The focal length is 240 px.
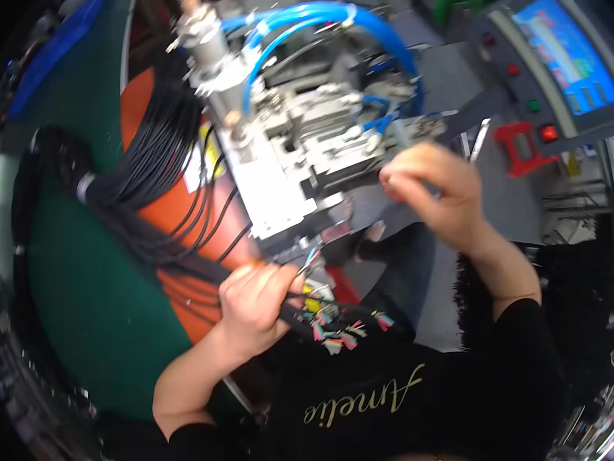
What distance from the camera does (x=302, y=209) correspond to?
0.21 m

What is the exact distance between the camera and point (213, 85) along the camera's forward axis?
13.9 cm

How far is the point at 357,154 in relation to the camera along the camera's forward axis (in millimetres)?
266

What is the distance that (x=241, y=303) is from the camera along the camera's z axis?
194 millimetres

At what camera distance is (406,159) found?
0.565 feet

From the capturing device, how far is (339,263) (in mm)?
1065

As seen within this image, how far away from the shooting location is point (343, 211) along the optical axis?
0.43 m

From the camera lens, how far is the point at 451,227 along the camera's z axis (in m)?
0.17

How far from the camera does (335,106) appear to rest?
257mm

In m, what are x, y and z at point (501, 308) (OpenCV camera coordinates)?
(0.279, 0.109, 0.239)

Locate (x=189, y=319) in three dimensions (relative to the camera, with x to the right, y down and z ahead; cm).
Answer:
(-15.9, 11.6, 27.0)

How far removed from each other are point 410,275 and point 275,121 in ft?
1.63

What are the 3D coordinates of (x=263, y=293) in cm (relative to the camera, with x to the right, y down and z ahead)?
(-3.8, 5.4, 19.6)

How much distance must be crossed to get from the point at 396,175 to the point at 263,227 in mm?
122
